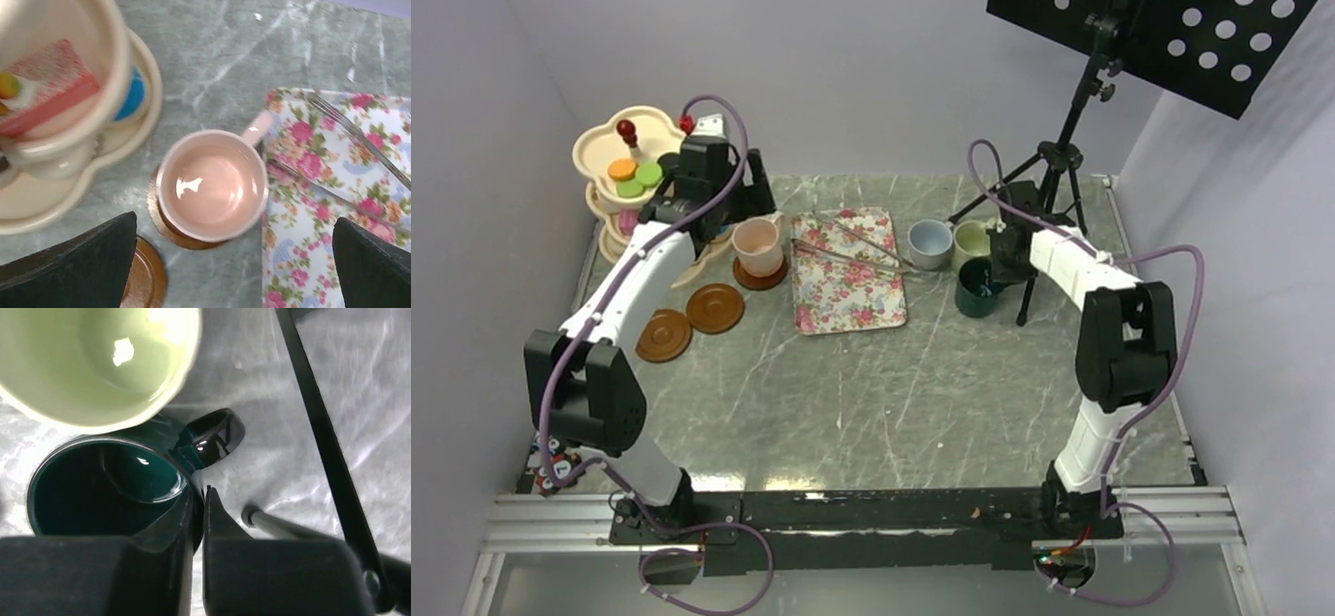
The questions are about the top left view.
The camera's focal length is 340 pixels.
I need the width of the pink mug @ <211, 185>. Roughly is fine. Answer: 9 cm
